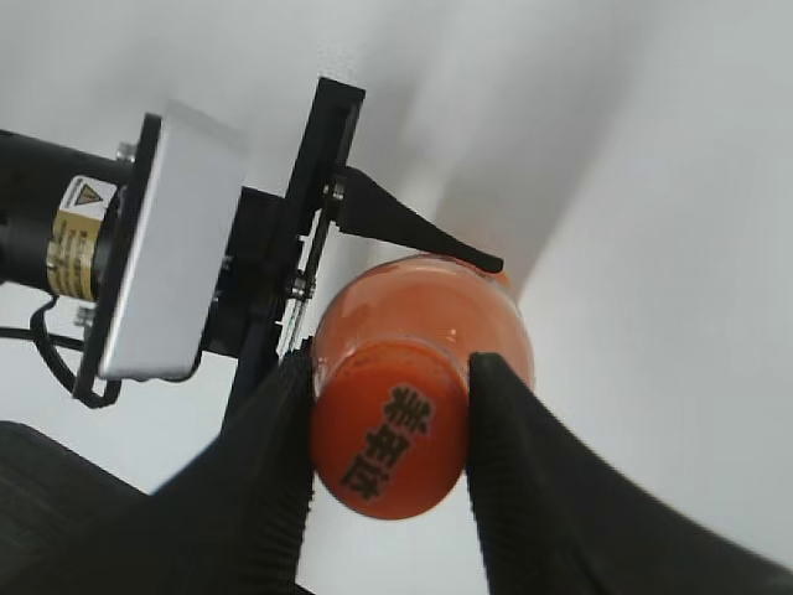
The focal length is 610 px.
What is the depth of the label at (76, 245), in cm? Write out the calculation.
Physical size ≈ 4.4 cm
Opposite edges: (66, 295), (90, 178)
Apparent size = √((90 - 66)² + (295 - 178)²) = 119 px
Distance from the camera = focal length · physical size / apparent size = 610 · 4.4 / 119 = 22.6 cm
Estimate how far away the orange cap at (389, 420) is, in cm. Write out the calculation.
Physical size ≈ 3.1 cm
Opposite edges: (389, 340), (389, 518)
Apparent size = 518 - 340 = 178 px
Distance from the camera = focal length · physical size / apparent size = 610 · 3.1 / 178 = 10.6 cm
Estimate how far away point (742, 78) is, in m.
0.297
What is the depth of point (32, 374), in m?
0.387
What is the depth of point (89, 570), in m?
0.059
